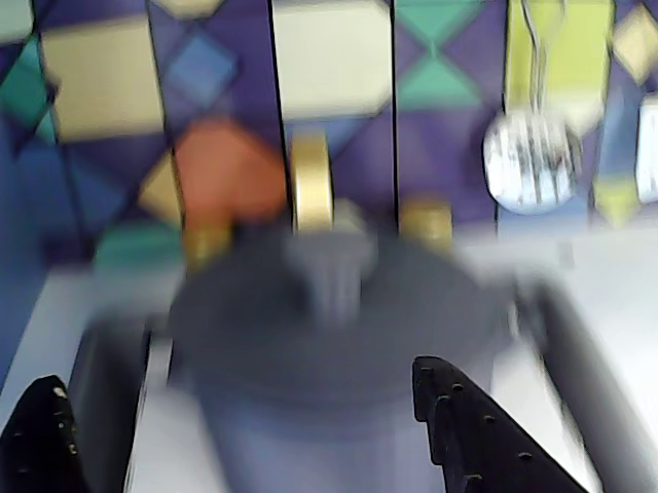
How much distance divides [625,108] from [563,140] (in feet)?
0.139

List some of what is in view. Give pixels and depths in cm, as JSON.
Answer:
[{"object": "gold faucet", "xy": [312, 185], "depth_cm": 28.2}, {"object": "dark-gray lid", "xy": [338, 314], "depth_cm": 20.6}, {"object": "gray pot", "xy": [307, 441], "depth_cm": 18.4}]

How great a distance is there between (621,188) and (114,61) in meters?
0.276

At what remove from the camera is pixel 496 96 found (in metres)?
0.338

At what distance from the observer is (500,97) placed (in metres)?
0.338

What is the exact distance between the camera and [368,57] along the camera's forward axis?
1.053 feet

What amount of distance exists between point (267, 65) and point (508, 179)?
133mm

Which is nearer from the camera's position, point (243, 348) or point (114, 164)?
point (243, 348)

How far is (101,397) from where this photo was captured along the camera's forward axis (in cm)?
27.8

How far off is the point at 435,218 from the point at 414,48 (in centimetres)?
8.6

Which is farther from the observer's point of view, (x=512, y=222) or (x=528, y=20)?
(x=512, y=222)

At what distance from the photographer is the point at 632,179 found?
36.8 cm

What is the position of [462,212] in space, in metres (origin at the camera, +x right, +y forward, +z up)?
(0.060, 0.370, 0.017)

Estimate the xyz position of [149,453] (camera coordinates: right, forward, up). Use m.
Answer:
(-0.078, 0.251, -0.081)

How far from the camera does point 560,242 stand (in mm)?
371

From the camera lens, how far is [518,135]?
1.108 feet

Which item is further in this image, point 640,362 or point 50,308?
point 50,308

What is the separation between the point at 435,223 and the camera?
0.343 meters
